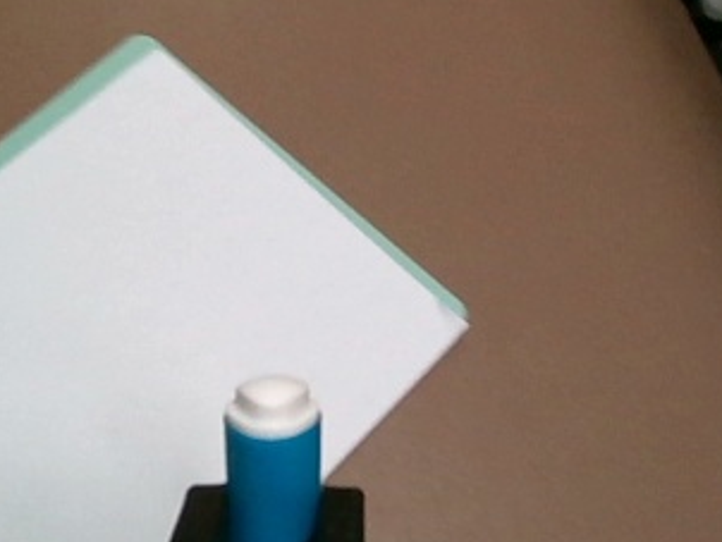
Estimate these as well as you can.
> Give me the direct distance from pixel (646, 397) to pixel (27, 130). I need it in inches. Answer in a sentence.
A straight line from pixel (646, 397) to pixel (27, 130) would be 12.5 in long.
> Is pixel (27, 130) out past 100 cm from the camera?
no
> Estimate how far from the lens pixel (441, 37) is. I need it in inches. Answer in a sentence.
The distance between the lens and pixel (441, 37) is 19.0 in.
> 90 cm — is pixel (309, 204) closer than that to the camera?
yes
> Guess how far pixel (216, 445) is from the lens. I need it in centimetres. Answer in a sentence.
Pixel (216, 445) sits 39.6 cm from the camera.
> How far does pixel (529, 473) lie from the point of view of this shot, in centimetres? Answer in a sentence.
The camera is separated from pixel (529, 473) by 40.5 cm.
